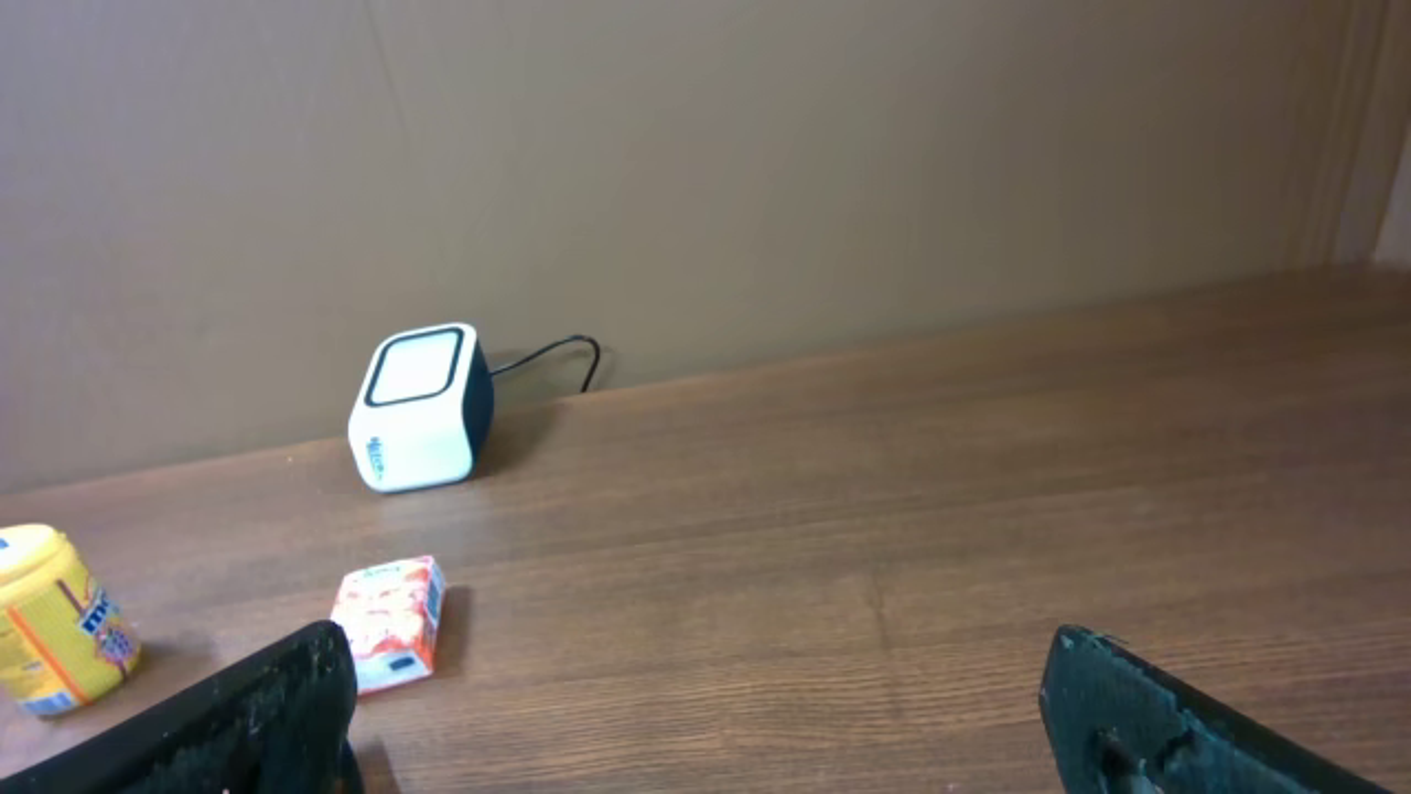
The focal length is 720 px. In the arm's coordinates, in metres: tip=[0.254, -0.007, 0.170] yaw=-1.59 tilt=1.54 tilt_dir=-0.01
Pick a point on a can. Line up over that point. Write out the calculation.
Can: pixel (71, 649)
Where the gripper would land: below the picture
Error right in the picture: about -0.368 m
Error up in the picture: about 0.206 m
Picture right, in the arm's axes = (cos(yaw), sin(yaw)) = (cos(-1.59), sin(-1.59)) = (-0.019, -1.000)
Picture up, in the arm's axes = (-sin(yaw), cos(yaw)) = (1.000, -0.019)
Move = error right * picture right + error up * picture up = -0.368 * (-0.019, -1.000) + 0.206 * (1.000, -0.019) = (0.213, 0.364) m
Target = tip + move = (0.254, -0.007) + (0.213, 0.364) = (0.467, 0.357) m
Distance to move = sqrt(0.213^2 + 0.364^2) = 0.422 m
Already lined up (within 0.02 m)? 0.422 >= 0.02, so no
